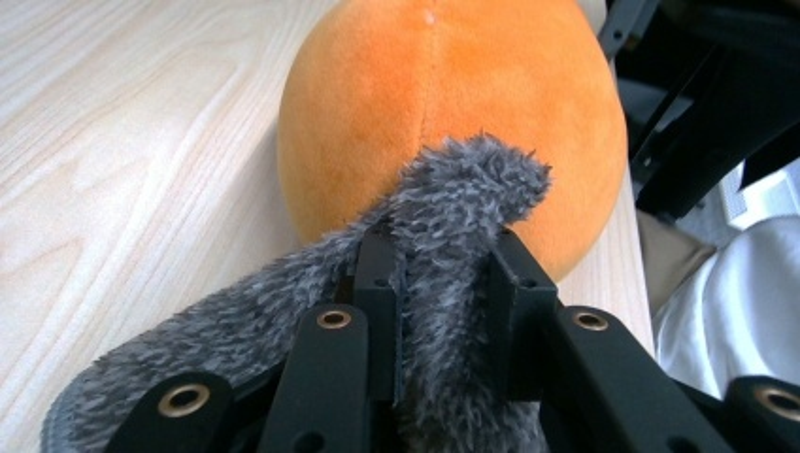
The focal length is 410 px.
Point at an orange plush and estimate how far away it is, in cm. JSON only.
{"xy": [417, 70], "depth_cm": 12.3}
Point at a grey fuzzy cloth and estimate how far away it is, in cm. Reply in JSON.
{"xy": [474, 184], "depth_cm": 9.6}
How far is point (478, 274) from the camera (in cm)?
9.1
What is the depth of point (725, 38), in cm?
29.9
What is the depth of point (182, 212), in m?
0.162
